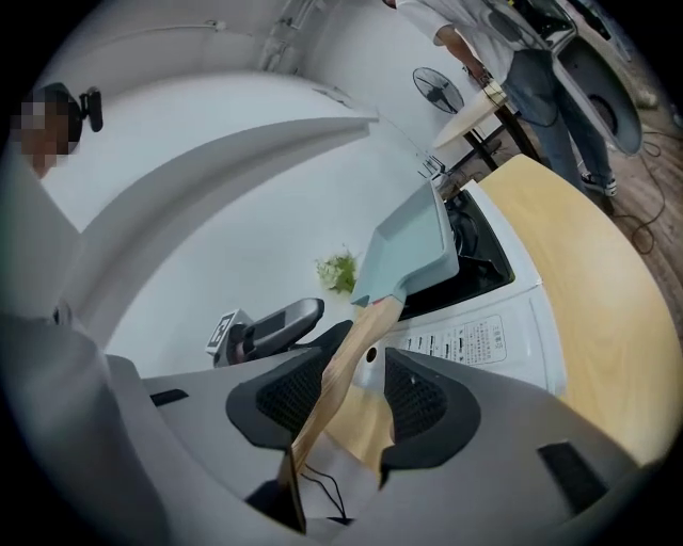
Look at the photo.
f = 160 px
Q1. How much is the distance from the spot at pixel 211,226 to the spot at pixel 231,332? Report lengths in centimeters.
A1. ~41.8 cm

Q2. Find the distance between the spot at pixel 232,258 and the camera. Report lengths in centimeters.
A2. It's 40.6 cm away.

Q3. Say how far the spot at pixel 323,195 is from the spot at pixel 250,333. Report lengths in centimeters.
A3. Roughly 68.6 cm in a straight line.

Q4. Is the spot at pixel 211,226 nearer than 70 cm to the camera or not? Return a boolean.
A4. true

